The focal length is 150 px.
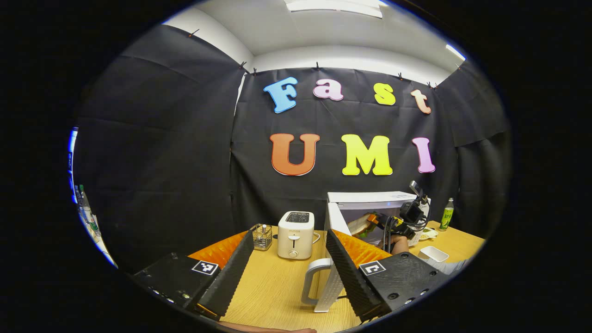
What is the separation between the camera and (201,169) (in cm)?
73.9

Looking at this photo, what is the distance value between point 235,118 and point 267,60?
0.90 meters

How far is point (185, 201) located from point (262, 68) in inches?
56.76

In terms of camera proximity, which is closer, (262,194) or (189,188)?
(189,188)

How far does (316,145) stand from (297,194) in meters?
0.37

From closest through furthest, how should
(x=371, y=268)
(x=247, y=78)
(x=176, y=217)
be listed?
(x=371, y=268)
(x=176, y=217)
(x=247, y=78)

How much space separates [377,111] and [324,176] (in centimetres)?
66.9

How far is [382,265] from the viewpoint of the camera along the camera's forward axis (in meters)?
0.06

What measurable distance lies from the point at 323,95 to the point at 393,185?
85.7 centimetres

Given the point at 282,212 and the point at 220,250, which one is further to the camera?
the point at 282,212

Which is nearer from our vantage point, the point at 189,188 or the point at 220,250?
the point at 220,250

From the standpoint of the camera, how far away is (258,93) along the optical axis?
39.62 inches

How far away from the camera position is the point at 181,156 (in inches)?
24.36

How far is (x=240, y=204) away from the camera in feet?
3.02

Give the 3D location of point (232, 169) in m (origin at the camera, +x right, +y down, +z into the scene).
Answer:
(-0.425, 0.008, 0.938)

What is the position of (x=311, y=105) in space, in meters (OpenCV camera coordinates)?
(0.112, -0.506, 0.952)

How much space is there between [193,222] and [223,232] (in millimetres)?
247

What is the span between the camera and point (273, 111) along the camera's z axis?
975mm

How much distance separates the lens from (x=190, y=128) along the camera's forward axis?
656 mm

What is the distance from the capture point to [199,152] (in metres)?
0.73

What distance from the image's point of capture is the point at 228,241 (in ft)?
0.37

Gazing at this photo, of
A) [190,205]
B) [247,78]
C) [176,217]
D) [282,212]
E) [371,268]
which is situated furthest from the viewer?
[247,78]

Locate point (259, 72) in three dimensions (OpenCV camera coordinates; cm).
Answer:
(-32.5, -99.1, 104.0)
